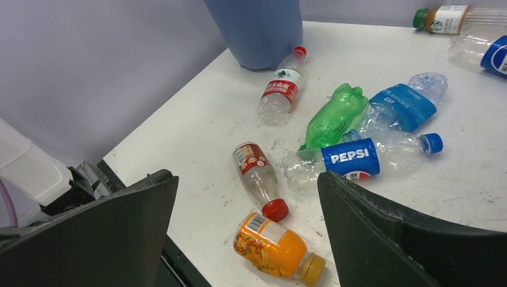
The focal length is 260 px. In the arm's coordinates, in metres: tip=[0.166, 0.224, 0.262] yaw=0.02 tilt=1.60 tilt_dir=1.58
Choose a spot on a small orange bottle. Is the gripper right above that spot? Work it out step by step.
Small orange bottle: pixel (268, 244)
Going straight down, the gripper lands at: (315, 277)
Offset right in the picture ≈ -0.049 m
Offset up in the picture ≈ 0.038 m
Picture right, in the arm's axes = (cos(yaw), sin(yaw)) = (cos(0.02), sin(0.02)) = (1.000, 0.020)
Picture up, in the arm's axes = (-sin(yaw), cos(yaw)) = (-0.020, 1.000)
Move = offset right * picture right + offset up * picture up = -0.049 * (1.000, 0.020) + 0.038 * (-0.020, 1.000) = (-0.050, 0.037) m
New position = tip + move = (0.166, 0.224) + (-0.050, 0.037) = (0.116, 0.261) m
Distance to move = sqrt((-0.050)^2 + 0.037^2) = 0.062 m
Lined up (within 0.02 m)? 0.062 >= 0.02, so no
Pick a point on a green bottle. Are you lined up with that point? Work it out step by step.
Green bottle: pixel (330, 124)
Going straight down, the gripper lands at: (315, 277)
Offset right in the picture ≈ 0.066 m
Offset up in the picture ≈ 0.233 m
Picture right, in the arm's axes = (cos(yaw), sin(yaw)) = (cos(0.02), sin(0.02)) = (1.000, 0.020)
Picture up, in the arm's axes = (-sin(yaw), cos(yaw)) = (-0.020, 1.000)
Move = offset right * picture right + offset up * picture up = 0.066 * (1.000, 0.020) + 0.233 * (-0.020, 1.000) = (0.061, 0.234) m
New position = tip + move = (0.166, 0.224) + (0.061, 0.234) = (0.227, 0.458) m
Distance to move = sqrt(0.061^2 + 0.234^2) = 0.242 m
Lined up (within 0.02 m)? 0.242 >= 0.02, so no
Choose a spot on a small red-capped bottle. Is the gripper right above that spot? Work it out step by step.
Small red-capped bottle: pixel (256, 170)
Going straight down, the gripper lands at: (315, 277)
Offset right in the picture ≈ -0.068 m
Offset up in the picture ≈ 0.167 m
Picture right, in the arm's axes = (cos(yaw), sin(yaw)) = (cos(0.02), sin(0.02)) = (1.000, 0.020)
Picture up, in the arm's axes = (-sin(yaw), cos(yaw)) = (-0.020, 1.000)
Move = offset right * picture right + offset up * picture up = -0.068 * (1.000, 0.020) + 0.167 * (-0.020, 1.000) = (-0.071, 0.166) m
New position = tip + move = (0.166, 0.224) + (-0.071, 0.166) = (0.095, 0.390) m
Distance to move = sqrt((-0.071)^2 + 0.166^2) = 0.181 m
Lined up (within 0.02 m)? 0.181 >= 0.02, so no
